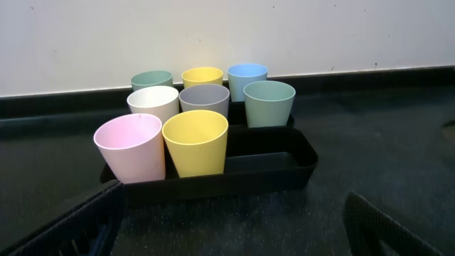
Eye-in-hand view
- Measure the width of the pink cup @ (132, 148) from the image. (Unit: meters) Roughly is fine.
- 0.06 meters
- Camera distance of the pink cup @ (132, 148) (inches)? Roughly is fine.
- Looks like 9 inches.
